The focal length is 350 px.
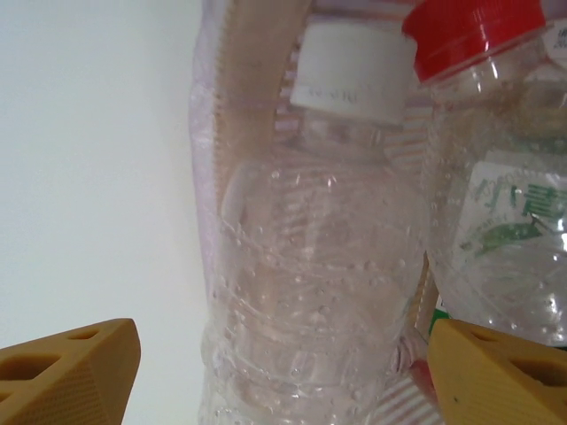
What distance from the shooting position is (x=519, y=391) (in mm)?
60

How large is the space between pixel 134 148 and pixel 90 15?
113mm

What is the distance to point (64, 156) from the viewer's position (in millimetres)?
297

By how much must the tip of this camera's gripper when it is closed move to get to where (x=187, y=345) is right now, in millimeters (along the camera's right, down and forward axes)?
(-105, 117, 292)

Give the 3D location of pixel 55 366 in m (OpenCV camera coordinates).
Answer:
(-0.044, 0.030, 0.068)

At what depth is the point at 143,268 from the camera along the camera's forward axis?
1.140 feet

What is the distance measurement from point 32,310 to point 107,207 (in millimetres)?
110

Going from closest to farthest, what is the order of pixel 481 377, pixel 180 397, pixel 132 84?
pixel 481 377 < pixel 132 84 < pixel 180 397

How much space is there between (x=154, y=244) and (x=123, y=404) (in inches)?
10.84

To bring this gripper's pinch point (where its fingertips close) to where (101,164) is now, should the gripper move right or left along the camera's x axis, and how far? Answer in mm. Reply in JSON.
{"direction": "left", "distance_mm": 163}

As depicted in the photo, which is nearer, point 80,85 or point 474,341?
point 474,341

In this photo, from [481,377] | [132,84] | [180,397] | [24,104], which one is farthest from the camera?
[180,397]

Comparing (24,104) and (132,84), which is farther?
(132,84)

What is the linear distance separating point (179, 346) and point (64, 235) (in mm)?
168

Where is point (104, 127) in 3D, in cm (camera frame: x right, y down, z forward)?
(-15.7, -7.4, 31.0)

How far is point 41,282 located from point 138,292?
0.275ft

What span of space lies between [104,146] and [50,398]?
0.29m

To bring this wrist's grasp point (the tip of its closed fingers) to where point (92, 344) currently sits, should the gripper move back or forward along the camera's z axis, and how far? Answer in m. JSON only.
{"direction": "back", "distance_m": 0.018}

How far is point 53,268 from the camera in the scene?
308 mm

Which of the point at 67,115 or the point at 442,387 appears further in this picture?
the point at 67,115

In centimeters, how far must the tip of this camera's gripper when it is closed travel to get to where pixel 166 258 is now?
29.0

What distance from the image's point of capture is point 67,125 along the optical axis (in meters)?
0.29

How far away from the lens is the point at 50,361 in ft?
0.23

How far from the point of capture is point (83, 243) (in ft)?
1.04

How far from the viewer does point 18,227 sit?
290 millimetres

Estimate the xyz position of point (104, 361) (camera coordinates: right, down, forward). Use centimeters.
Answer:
(-4.0, 3.4, 7.9)

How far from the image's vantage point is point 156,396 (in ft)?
1.24
